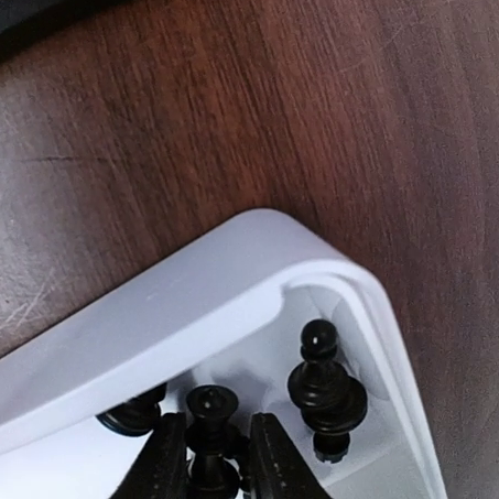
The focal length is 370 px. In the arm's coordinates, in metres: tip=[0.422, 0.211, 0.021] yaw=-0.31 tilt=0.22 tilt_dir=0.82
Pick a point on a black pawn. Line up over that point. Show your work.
Black pawn: pixel (213, 477)
Going straight down, the gripper lands at: (218, 432)
Error right in the picture ≈ -0.002 m
Error up in the picture ≈ -0.004 m
Picture right, in the arm's axes = (cos(yaw), sin(yaw)) = (cos(-0.31), sin(-0.31)) = (0.952, -0.305)
Picture up, in the arm's axes = (-sin(yaw), cos(yaw)) = (0.305, 0.952)
Move = error right * picture right + error up * picture up = -0.002 * (0.952, -0.305) + (-0.004) * (0.305, 0.952) = (-0.003, -0.003) m
Target = tip + move = (0.422, 0.211) + (-0.003, -0.003) = (0.419, 0.208) m
Length of the move = sqrt((-0.003)^2 + (-0.003)^2) = 0.004 m
Lined up to begin with (within 0.02 m)? 0.004 < 0.02, so yes
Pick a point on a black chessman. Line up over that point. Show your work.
Black chessman: pixel (331, 399)
Going straight down, the gripper lands at: (218, 432)
Error right in the picture ≈ 0.028 m
Error up in the picture ≈ 0.015 m
Picture right, in the arm's axes = (cos(yaw), sin(yaw)) = (cos(-0.31), sin(-0.31)) = (0.952, -0.305)
Picture up, in the arm's axes = (-sin(yaw), cos(yaw)) = (0.305, 0.952)
Move = error right * picture right + error up * picture up = 0.028 * (0.952, -0.305) + 0.015 * (0.305, 0.952) = (0.031, 0.006) m
Target = tip + move = (0.422, 0.211) + (0.031, 0.006) = (0.453, 0.217) m
Length of the move = sqrt(0.031^2 + 0.006^2) = 0.032 m
Lined up to begin with (within 0.02 m)? 0.032 >= 0.02, so no
